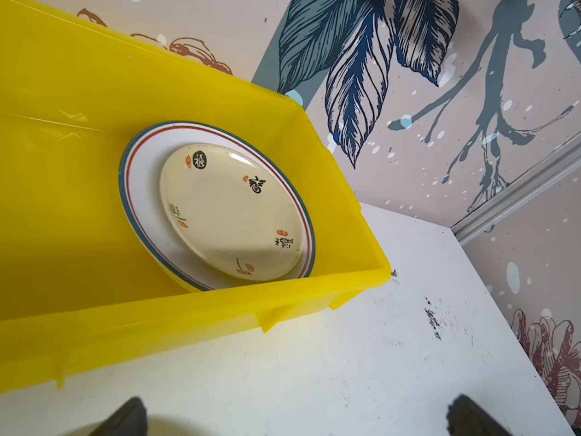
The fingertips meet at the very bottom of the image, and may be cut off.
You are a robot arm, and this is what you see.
<question>Where is the small cream plate at column 232, row 210 left-right relative to the gripper fingers, and how far? In centimetres, please. Tell me briefly.</question>
<answer>Estimate: 6.3 centimetres left.</answer>
<question>Is the yellow plastic bin at column 20, row 223 left or right of the gripper, and by how much? In centimetres, please. Tell me briefly.</question>
<answer>Looks like 19.9 centimetres left.</answer>
<question>Give the along-axis distance from the fingertip plane to the small cream plate at column 232, row 210. In centimetres, please. Tell me briefly.</question>
<answer>Estimated 23.7 centimetres.</answer>
<question>Quick one: depth of the yellow plastic bin at column 20, row 223? In centimetres, please. Tell me briefly.</question>
<answer>Roughly 22.7 centimetres from the viewpoint.</answer>
